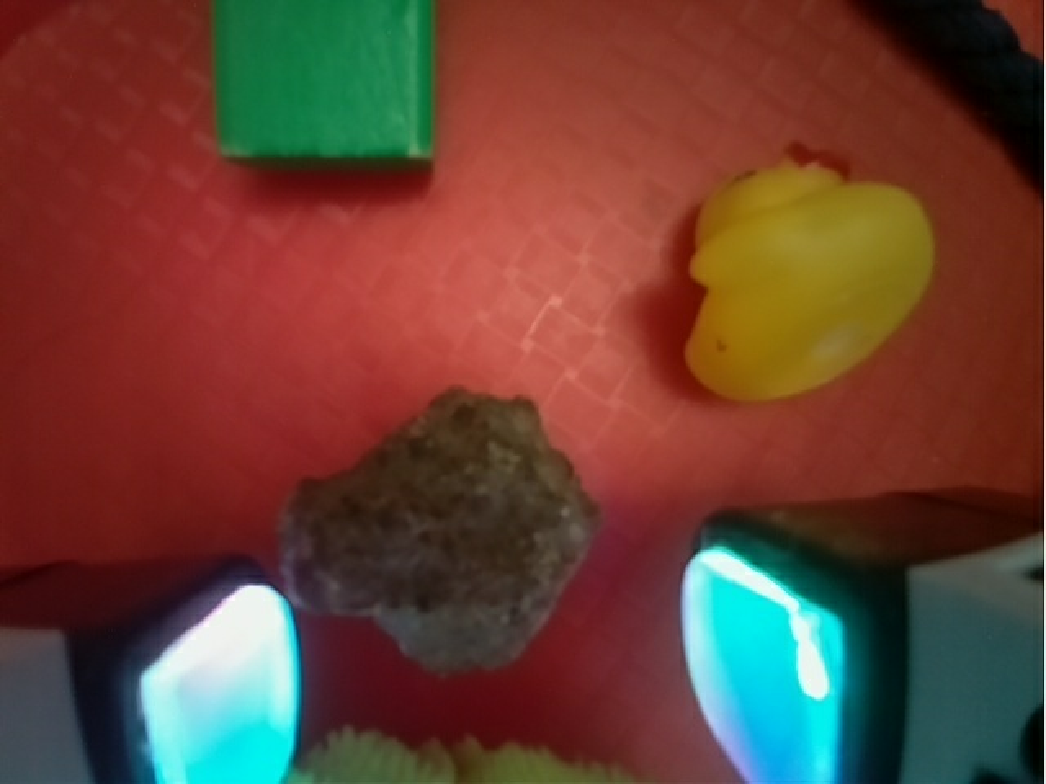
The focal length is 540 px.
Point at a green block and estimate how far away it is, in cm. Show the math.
Location: (326, 77)
Edges: (214, 82), (433, 82)
Span in pixels = 433 - 214 = 219 px
Real span ~ 2.8 cm
Distance from the camera = focal length * real span / span in pixels = 540 * 2.8 / 219 = 6.9 cm
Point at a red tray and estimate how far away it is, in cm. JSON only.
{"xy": [196, 325], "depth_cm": 8.0}
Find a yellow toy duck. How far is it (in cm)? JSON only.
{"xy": [809, 293], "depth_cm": 6.2}
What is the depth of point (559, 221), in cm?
8.2
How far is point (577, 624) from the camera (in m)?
0.085
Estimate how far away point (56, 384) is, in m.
0.080
